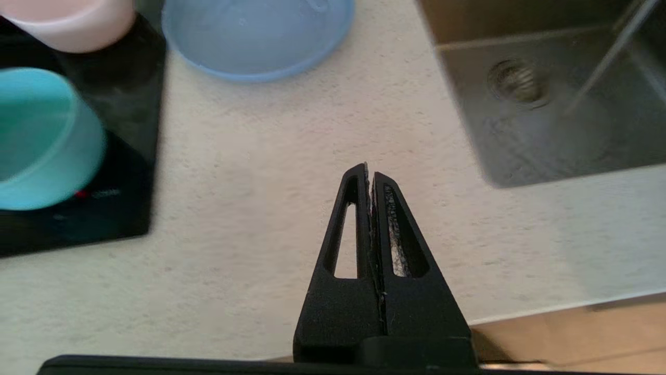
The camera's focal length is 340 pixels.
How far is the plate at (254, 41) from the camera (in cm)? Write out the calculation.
True size ≈ 18.0 cm
Edges: (167, 41), (342, 41)
Size in the image = 342 − 167 = 175 px
Depth = focal length × true size / size in the image = 340 × 18.0 / 175 = 35.0 cm
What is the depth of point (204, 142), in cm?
32.5
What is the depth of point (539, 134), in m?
0.572
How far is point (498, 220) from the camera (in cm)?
28.6
